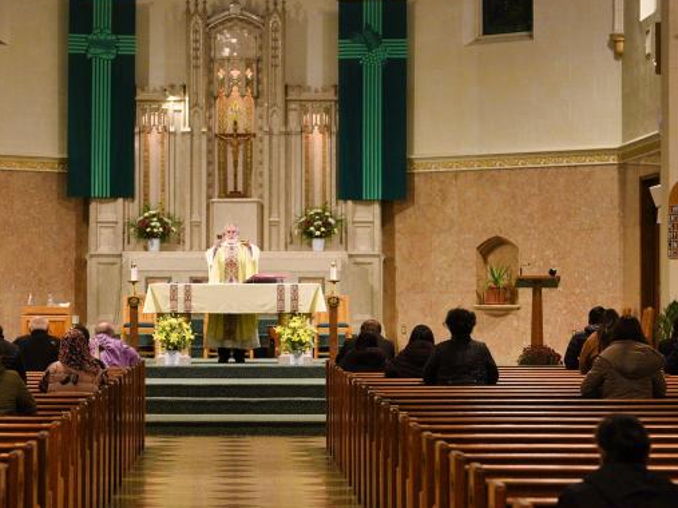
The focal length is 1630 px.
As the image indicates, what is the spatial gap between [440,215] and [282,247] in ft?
7.34

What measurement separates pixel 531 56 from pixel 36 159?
694 centimetres

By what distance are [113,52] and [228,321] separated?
6294 mm

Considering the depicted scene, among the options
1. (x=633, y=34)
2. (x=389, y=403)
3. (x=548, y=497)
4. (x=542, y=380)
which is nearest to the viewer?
(x=548, y=497)

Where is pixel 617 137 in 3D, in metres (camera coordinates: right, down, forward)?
(3.63, -1.53, 21.66)

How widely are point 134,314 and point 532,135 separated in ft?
24.8

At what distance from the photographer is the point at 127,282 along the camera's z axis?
2206cm

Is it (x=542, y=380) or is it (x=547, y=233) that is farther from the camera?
(x=547, y=233)

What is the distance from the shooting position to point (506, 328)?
22.2 m

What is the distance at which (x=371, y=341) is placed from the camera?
13.0 meters

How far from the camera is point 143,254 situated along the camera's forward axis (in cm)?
2201

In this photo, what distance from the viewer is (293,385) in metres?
15.5

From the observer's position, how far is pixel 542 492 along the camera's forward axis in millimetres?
5416

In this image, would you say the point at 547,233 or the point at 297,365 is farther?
the point at 547,233

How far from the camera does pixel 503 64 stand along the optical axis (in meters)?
22.7

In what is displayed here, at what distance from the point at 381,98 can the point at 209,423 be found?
29.8ft

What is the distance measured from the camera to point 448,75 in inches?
905

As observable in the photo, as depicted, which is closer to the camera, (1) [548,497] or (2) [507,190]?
(1) [548,497]

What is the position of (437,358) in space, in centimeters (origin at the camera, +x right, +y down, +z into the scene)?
(63, 67, 1044)

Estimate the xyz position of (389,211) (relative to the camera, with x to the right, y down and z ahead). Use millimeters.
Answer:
(710, -592, 23020)

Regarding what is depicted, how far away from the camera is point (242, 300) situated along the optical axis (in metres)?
17.1

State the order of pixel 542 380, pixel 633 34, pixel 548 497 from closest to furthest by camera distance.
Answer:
pixel 548 497 < pixel 542 380 < pixel 633 34

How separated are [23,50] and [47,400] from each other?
45.5 ft
